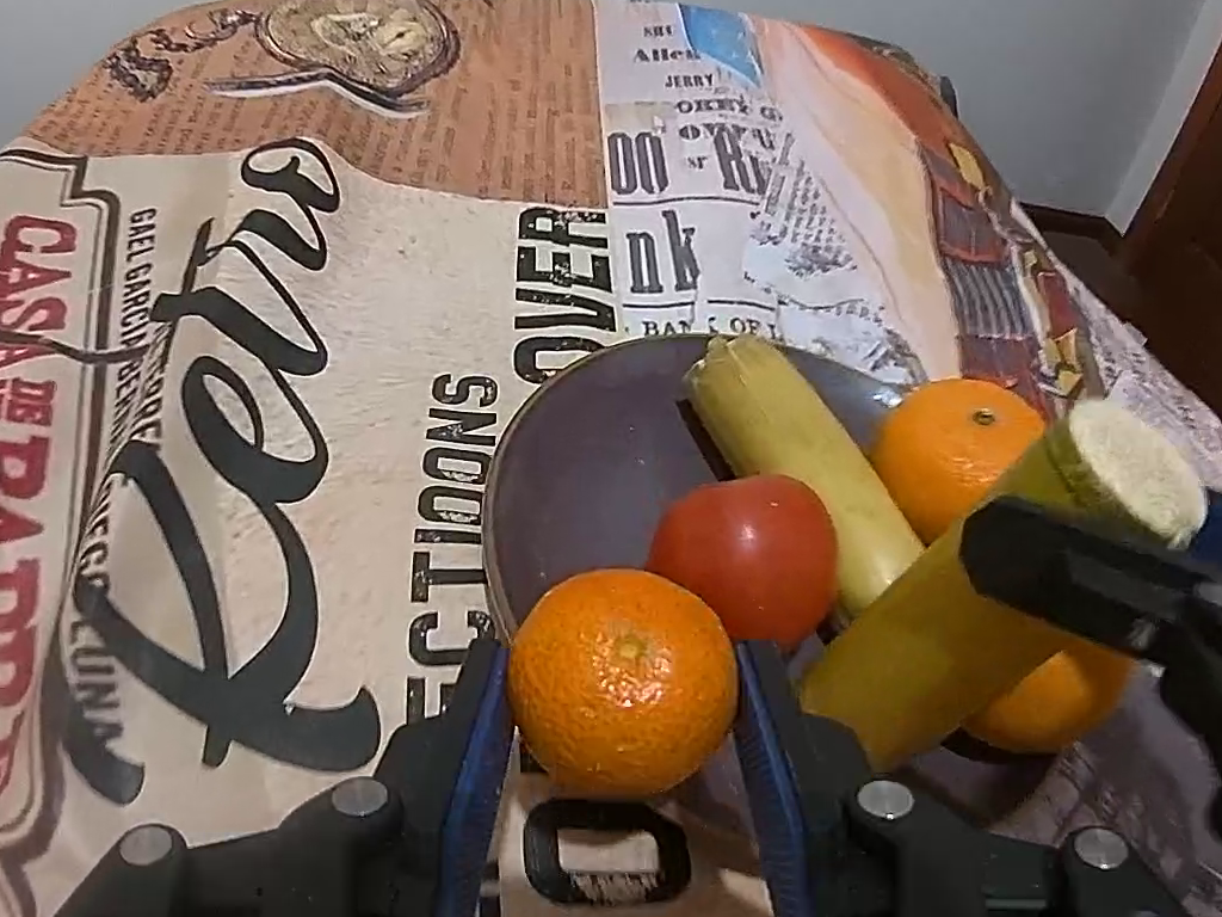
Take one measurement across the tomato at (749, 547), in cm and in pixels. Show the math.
True size ~ 4.6 cm
Edges: (687, 494), (829, 614)
Apparent size = sqrt((829 - 687)**2 + (614 - 494)**2) = 186 px
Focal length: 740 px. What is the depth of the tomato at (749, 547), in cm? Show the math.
Distance = focal length * true size / apparent size = 740 * 4.6 / 186 = 18.3 cm
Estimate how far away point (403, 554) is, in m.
0.20
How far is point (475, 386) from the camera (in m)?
0.26
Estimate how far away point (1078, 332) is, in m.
0.35
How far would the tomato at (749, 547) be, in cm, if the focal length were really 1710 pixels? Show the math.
Distance = focal length * true size / apparent size = 1710 * 4.6 / 186 = 42.3 cm
